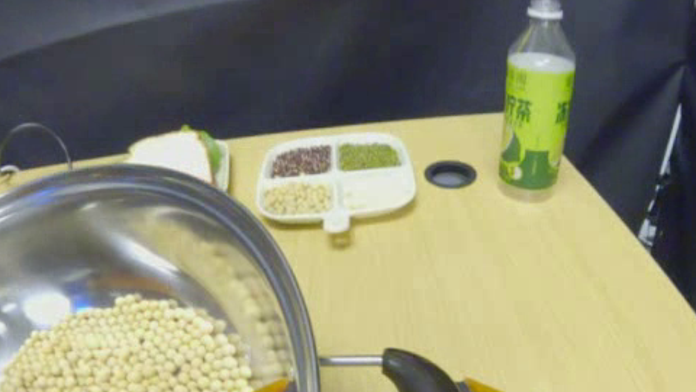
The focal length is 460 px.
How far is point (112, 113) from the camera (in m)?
0.655
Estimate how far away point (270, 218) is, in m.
0.441
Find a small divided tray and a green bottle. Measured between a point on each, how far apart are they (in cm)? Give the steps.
Small divided tray: pixel (325, 193), depth ≈ 45.0 cm
Green bottle: pixel (537, 92), depth ≈ 37.0 cm
Offset across the image ≈ 21.0 cm
Depth offset = 45.0 - 37.0 = 8.0 cm
Distance = sqrt(offset across the image^2 + depth offset^2) = sqrt(21.0^2 + 8.0^2) = 22.5 cm
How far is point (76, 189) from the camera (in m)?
0.211
